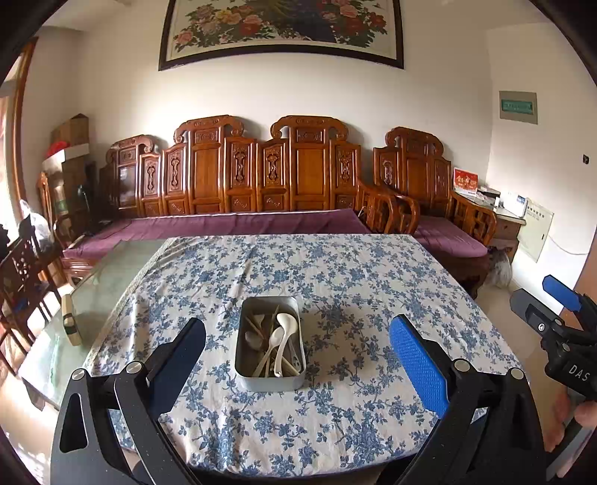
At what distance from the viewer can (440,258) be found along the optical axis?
1.056 m

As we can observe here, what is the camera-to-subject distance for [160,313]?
502mm

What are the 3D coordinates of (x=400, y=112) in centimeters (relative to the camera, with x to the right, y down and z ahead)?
(75.8, -104.5, 134.4)

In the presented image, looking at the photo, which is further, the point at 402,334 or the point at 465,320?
the point at 465,320

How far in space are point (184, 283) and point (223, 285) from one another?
12.6 cm

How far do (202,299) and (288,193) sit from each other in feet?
3.513

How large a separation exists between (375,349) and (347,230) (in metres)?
0.881

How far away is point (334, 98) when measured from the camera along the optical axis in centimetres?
130.7

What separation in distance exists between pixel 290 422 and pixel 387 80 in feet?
6.302

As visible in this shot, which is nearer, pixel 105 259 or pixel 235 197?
pixel 105 259

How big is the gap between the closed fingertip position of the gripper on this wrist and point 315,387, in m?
0.315

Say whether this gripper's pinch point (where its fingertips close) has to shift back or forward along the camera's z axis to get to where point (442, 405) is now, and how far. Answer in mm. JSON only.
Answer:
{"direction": "back", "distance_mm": 74}

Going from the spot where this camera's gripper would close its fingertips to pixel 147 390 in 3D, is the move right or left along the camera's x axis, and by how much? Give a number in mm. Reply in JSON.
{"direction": "left", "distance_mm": 54}

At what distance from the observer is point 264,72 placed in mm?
1195

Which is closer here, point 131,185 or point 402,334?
point 402,334

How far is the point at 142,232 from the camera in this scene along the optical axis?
3.940 ft

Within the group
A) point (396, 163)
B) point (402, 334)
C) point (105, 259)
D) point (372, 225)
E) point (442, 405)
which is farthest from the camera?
point (396, 163)

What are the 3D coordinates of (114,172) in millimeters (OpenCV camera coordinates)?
(-1494, -664, 1330)

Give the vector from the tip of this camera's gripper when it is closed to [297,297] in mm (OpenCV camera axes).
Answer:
(-2, 78, 462)

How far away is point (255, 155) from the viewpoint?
1.404 metres

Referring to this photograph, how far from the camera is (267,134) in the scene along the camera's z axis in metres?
1.408

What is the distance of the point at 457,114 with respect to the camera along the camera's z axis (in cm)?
130.8

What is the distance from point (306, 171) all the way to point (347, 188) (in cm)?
30.0

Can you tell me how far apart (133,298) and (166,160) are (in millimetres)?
1253

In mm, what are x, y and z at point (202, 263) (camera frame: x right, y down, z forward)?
(-318, 32, 717)

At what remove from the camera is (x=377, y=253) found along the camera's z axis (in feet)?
2.635

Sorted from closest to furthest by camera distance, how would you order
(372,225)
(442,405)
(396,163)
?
(442,405) → (372,225) → (396,163)
